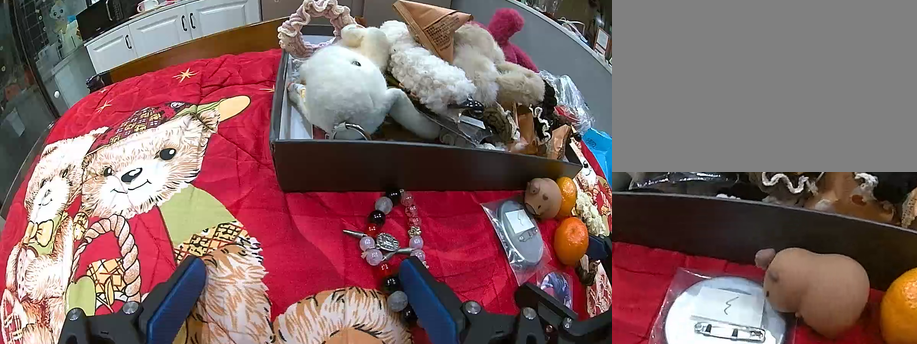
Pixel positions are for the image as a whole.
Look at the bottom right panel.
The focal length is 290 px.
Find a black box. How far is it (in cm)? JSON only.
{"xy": [737, 228], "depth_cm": 13.1}
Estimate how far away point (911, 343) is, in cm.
10.6
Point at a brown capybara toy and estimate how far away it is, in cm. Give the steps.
Position in the image: (817, 289)
Opposite edges: (756, 256), (863, 310)
Apparent size = √((863 − 756)² + (310 − 256)²) = 120 px
Physical size ≈ 4.9 cm
Depth = focal length × physical size ÷ apparent size = 290 × 4.9 ÷ 120 = 11.8 cm
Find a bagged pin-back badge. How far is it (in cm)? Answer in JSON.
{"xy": [723, 332], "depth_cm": 12.2}
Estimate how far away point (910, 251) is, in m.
0.113
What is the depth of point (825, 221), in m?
0.114
